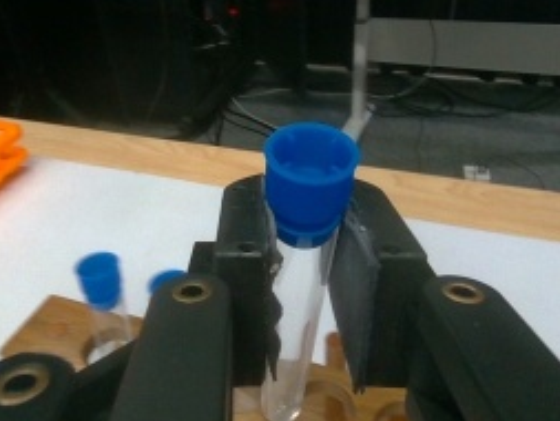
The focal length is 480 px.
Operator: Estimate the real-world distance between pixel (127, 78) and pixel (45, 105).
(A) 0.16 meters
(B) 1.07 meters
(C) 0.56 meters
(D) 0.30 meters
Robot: D
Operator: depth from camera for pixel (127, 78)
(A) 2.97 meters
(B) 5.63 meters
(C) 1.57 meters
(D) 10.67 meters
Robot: C
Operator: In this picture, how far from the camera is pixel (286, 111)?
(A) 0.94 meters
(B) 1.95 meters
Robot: B
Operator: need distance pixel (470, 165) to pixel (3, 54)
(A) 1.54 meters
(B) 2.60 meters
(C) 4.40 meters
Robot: A
